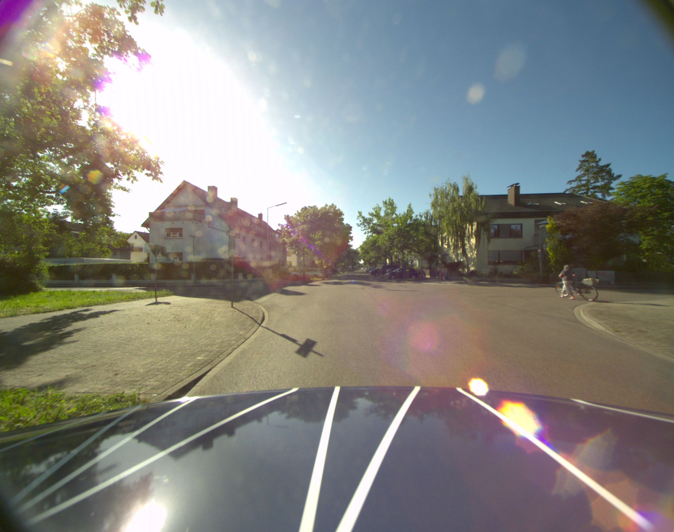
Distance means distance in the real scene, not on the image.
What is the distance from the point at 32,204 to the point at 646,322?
2159cm

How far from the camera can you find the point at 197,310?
29.3 feet

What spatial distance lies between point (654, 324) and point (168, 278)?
1198 inches

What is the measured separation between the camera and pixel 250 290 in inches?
661

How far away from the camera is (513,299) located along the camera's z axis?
1162 centimetres

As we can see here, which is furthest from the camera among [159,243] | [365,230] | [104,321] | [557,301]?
[365,230]

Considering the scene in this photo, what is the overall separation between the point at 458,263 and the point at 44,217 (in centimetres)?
3328

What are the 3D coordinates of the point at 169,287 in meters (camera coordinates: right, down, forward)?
(-14.95, 1.68, 20.98)

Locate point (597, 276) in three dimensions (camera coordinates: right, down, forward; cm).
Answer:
(1963, 55, 1793)

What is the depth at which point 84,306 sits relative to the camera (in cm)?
938

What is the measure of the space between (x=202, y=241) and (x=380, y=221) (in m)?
22.4

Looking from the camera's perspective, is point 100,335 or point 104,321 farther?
point 104,321

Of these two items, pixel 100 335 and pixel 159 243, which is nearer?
pixel 100 335

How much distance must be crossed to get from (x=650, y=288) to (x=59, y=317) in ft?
107

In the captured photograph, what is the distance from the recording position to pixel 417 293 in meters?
14.2

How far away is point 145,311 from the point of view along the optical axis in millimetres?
8786

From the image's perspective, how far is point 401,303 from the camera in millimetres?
10542

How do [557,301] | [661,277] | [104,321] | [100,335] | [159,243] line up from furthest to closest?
1. [159,243]
2. [661,277]
3. [557,301]
4. [104,321]
5. [100,335]

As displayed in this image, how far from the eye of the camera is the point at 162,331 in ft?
19.8

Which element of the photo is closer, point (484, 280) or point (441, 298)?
point (441, 298)

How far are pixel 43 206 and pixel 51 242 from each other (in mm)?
6827

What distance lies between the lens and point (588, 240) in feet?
57.5

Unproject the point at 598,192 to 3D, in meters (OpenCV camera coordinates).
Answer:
(43.48, -12.77, 39.59)
